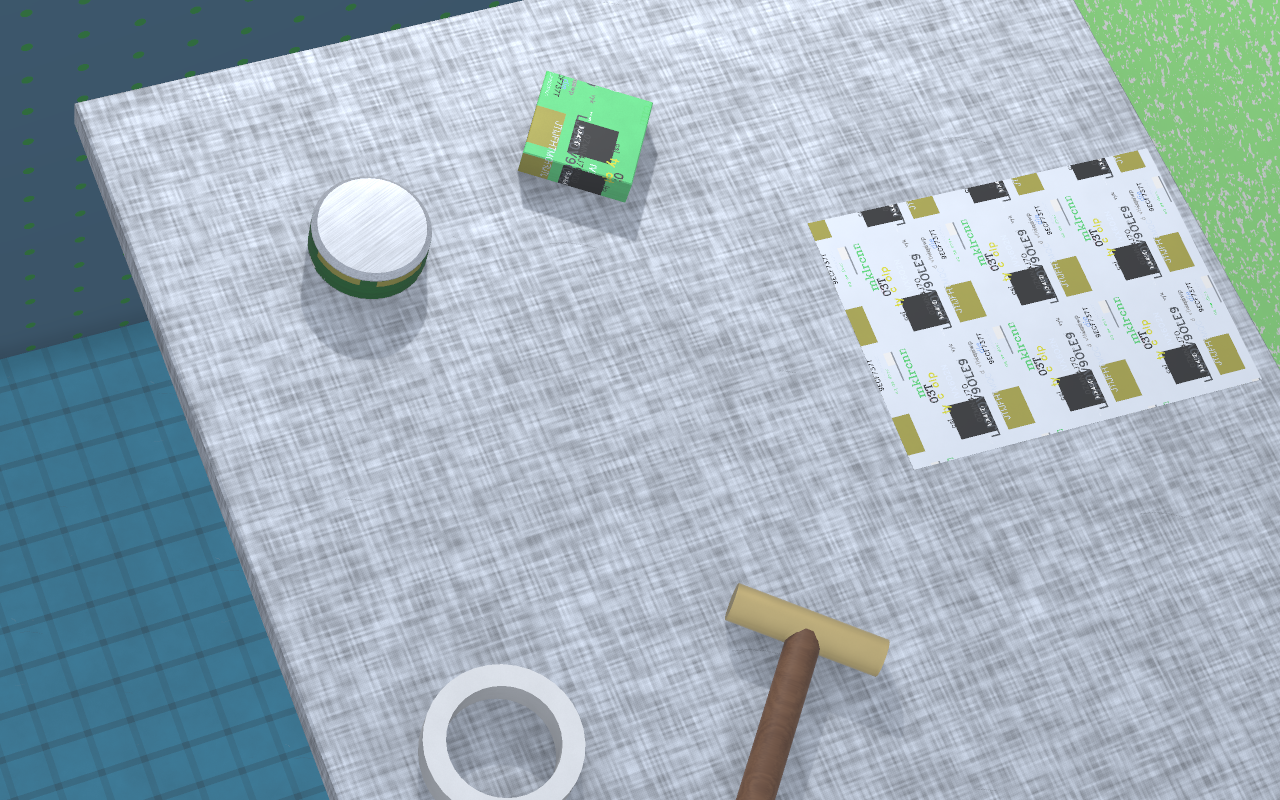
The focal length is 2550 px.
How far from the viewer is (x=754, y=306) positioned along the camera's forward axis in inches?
73.15

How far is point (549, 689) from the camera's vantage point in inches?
65.53

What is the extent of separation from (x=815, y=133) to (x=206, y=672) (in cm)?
99.2

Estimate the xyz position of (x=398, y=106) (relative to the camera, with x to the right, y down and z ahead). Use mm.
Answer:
(-178, -216, 1874)

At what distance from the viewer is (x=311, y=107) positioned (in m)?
1.858

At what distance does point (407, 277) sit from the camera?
1.783 m

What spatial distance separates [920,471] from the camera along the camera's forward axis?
5.983 feet

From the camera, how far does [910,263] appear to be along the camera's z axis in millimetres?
1903

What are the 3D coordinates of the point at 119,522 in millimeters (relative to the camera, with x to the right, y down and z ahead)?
(-540, 127, 2644)

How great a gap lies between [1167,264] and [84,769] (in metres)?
1.205

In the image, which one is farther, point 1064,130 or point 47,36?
point 47,36

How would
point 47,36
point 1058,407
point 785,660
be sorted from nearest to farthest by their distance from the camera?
point 785,660 → point 1058,407 → point 47,36

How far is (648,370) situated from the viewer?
1.816 metres

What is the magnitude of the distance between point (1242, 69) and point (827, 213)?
0.364 metres

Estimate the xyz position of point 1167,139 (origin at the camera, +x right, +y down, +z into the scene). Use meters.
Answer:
(0.439, -0.217, 2.118)

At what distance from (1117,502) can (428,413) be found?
0.503 metres

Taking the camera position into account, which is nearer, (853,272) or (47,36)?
(853,272)

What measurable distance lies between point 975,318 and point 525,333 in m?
0.341

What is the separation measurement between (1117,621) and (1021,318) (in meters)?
0.245

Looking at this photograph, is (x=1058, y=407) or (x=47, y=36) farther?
(x=47, y=36)

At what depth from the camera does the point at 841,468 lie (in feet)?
5.943

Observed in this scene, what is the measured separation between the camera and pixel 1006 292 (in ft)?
6.261

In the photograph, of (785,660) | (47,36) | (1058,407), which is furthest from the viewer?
(47,36)
